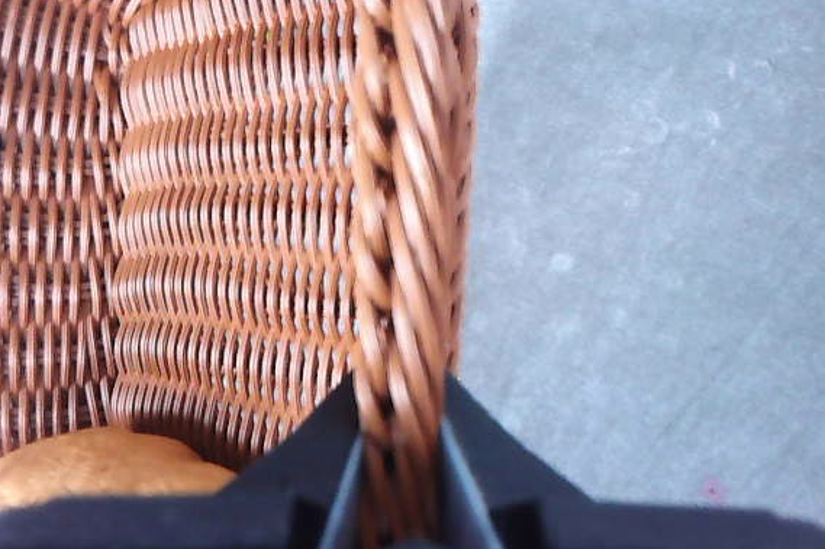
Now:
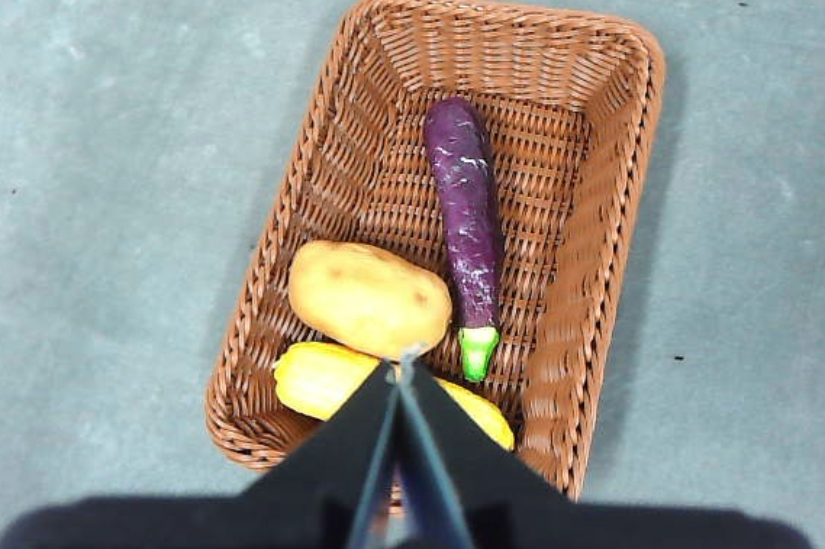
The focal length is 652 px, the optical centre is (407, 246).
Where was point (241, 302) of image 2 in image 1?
hidden
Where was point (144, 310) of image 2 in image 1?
hidden
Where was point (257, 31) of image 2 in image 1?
hidden
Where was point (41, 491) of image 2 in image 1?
hidden
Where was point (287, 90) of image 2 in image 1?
hidden
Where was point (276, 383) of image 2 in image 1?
hidden
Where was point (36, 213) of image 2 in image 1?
hidden
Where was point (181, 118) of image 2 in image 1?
hidden
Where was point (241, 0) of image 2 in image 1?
hidden
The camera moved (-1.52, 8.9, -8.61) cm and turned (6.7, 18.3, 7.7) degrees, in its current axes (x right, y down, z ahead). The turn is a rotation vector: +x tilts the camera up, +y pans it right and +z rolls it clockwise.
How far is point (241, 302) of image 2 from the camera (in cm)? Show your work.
In image 1: hidden, so can't triangulate
Estimated depth ≈ 34.9 cm
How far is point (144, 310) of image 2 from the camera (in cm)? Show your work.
In image 1: hidden, so can't triangulate
Estimated depth ≈ 43.7 cm
